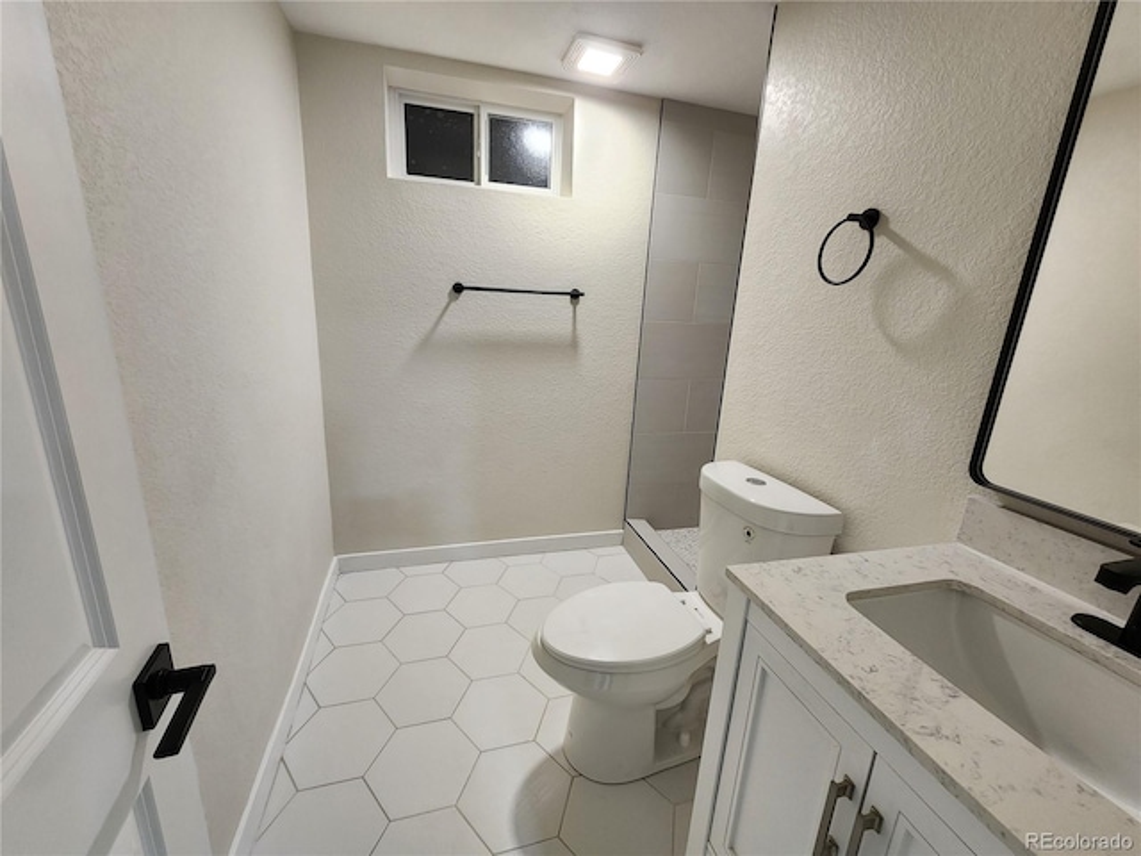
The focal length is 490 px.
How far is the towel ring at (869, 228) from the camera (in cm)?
115.0
